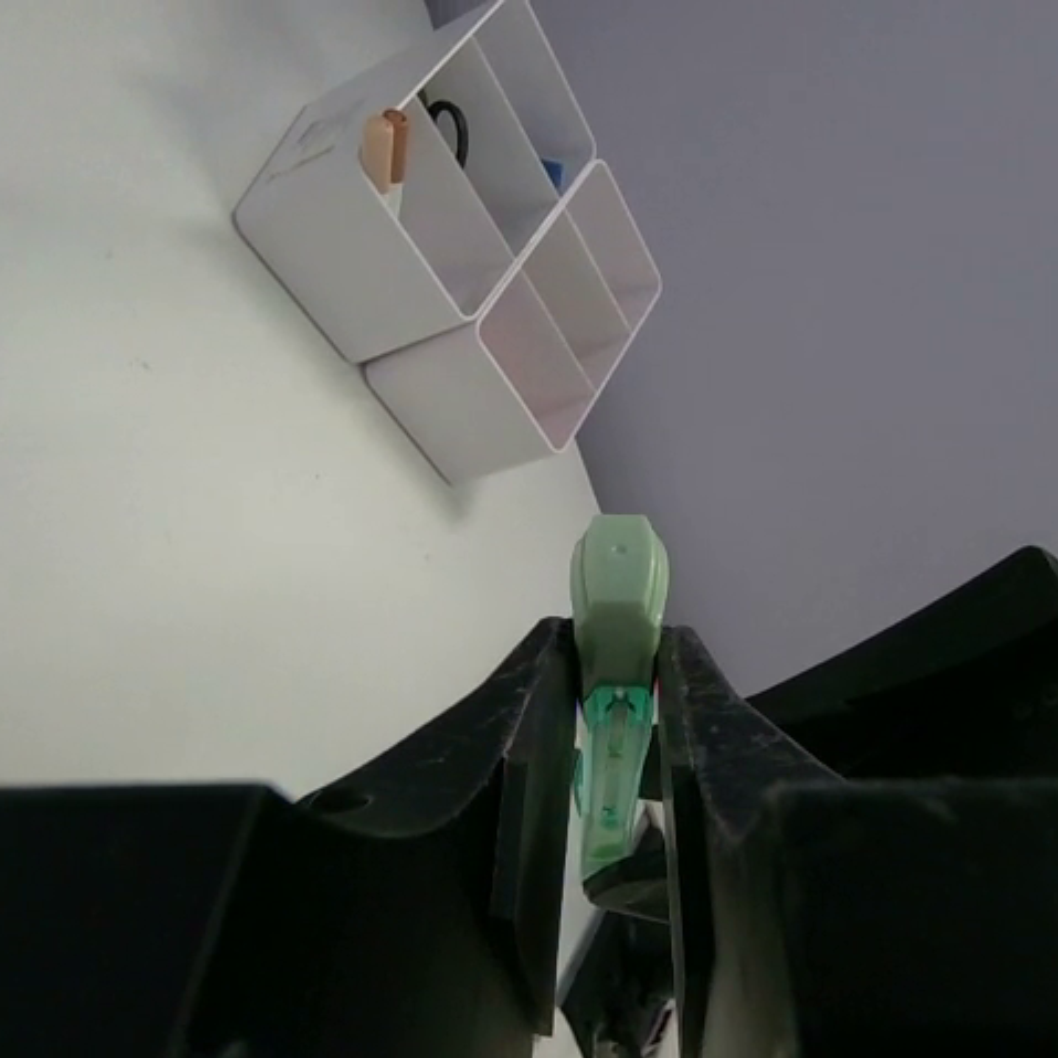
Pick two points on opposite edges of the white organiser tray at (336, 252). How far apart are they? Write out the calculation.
Physical size ≈ 20.9 cm
Opposite edges: (357, 76), (579, 427)
Size in pixels = √((579 − 357)² + (427 − 76)²) = 415 px
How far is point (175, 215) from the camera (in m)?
0.35
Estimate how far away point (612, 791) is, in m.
0.14
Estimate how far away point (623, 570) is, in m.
0.13
